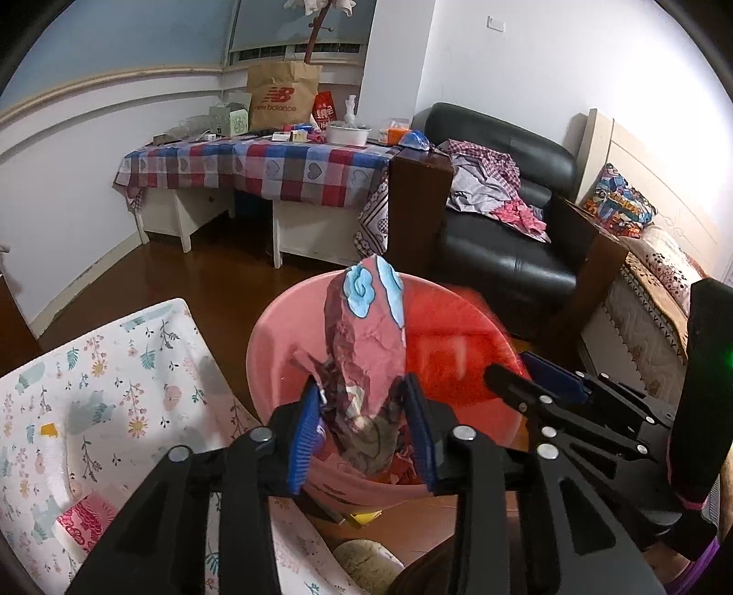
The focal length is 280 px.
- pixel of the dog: Not found.
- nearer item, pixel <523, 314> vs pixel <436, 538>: pixel <436, 538>
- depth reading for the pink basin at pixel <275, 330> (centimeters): 22.4
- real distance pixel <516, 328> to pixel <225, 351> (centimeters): 103.0
